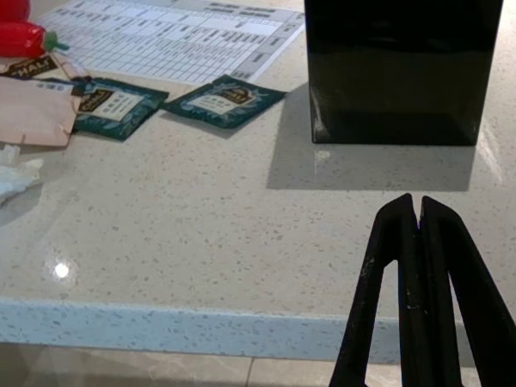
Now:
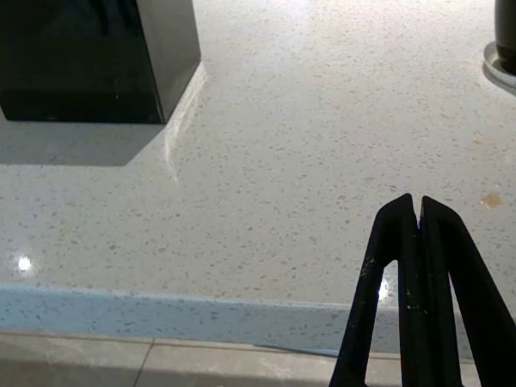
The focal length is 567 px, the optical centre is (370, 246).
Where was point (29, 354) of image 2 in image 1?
[131, 370]
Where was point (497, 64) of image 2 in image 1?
out of view
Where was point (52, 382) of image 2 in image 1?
out of view
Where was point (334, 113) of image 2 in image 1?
out of view
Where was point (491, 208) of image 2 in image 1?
out of view
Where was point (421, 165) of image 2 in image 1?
out of view
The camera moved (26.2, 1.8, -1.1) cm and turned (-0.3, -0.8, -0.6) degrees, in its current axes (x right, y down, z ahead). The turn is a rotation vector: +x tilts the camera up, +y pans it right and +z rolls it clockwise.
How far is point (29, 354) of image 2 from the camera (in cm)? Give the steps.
Match in image 1: (131, 370)
Lens distortion: small
Corrected for the turn = (131, 370) rotated by (0.3, 0.8, 0.6) degrees = (139, 364)
Disparity in x = 139 - 29 = 110 px
Pixels from centre = 139 - 370 = -231 px
Depth = (focal length * move right - pixels from centre * move ahead) / disparity = (567 * 26.2 - (-231) * (-1.1)) / 110 = (14855.4 - 254.1) / 110 = 14601.3 / 110 = 132.7 cm
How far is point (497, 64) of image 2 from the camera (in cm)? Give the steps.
Match in image 1: out of view, so can't triangulate
Depth: about 56.2 cm
